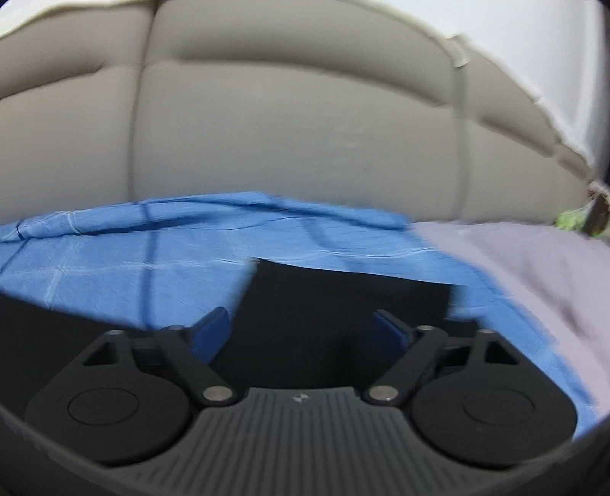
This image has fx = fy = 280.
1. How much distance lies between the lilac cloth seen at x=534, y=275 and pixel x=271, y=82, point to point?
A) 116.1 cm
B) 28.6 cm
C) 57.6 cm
C)
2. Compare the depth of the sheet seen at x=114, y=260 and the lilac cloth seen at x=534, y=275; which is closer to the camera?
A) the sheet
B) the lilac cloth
A)
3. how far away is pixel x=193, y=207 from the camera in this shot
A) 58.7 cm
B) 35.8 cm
B)
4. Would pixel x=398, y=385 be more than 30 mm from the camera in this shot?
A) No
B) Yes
B)
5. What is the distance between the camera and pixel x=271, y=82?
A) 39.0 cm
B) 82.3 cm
A)
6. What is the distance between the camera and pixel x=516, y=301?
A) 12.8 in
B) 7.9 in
A)
